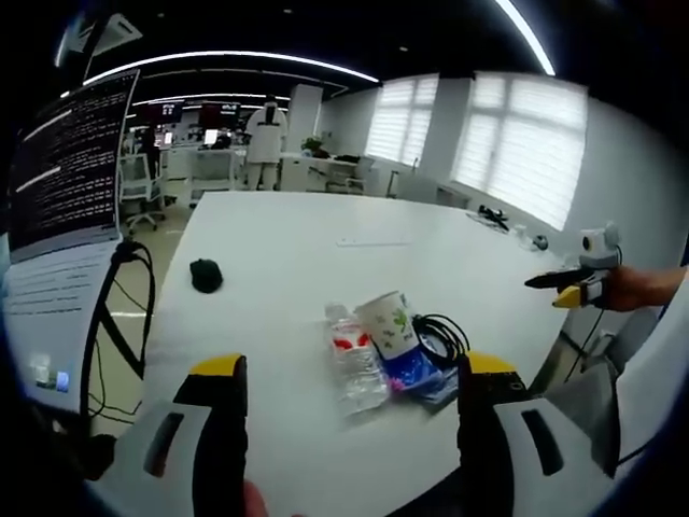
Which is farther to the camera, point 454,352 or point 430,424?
point 454,352

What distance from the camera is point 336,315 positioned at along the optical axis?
34.8 centimetres

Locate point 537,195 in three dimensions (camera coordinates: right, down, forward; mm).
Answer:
(2118, -701, 1881)

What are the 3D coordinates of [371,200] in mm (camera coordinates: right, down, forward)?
(114, -314, 1246)

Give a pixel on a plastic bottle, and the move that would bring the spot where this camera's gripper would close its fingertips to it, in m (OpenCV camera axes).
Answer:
(352, 369), offset (0.004, 0.095, 0.145)

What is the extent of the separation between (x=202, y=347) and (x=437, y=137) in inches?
149.08

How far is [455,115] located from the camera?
2672 millimetres

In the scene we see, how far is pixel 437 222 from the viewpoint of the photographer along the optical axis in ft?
3.713

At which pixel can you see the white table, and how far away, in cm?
(324, 232), 71.2 cm

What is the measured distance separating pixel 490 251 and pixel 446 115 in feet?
9.869

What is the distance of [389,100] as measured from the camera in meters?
4.030

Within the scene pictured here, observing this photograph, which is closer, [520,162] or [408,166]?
[520,162]

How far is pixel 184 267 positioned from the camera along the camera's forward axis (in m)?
0.403

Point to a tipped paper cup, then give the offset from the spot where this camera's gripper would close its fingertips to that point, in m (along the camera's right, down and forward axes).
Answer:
(389, 323), offset (0.050, 0.034, 0.154)

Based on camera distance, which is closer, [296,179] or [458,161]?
[458,161]

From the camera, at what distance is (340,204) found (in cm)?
105.0

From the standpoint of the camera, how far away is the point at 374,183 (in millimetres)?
3620

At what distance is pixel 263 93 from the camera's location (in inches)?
188.40

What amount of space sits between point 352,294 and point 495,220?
68.63 inches

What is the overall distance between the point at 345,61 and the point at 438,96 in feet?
7.522
